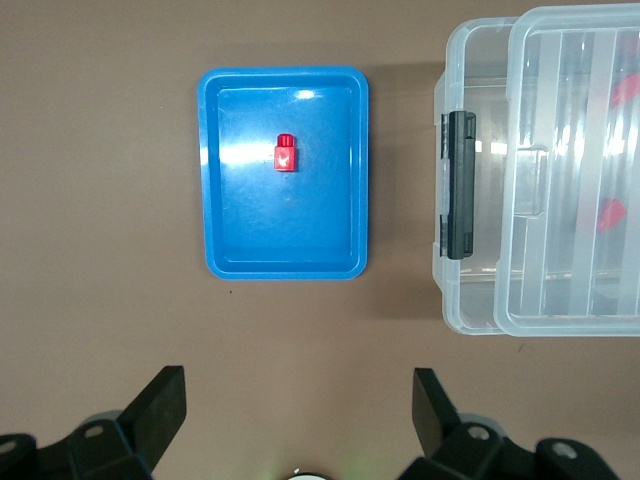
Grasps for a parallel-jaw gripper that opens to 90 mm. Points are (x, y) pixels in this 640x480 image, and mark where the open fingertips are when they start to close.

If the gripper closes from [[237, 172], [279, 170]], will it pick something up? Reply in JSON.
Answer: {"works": false, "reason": "finger_hits_object"}

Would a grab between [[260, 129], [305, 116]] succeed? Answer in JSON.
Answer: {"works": false, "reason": "misses"}

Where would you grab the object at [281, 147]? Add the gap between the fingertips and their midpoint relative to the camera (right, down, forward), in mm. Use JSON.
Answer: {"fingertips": [[270, 153], [303, 153]], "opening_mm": 54, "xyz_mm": [-59, -146, 627]}

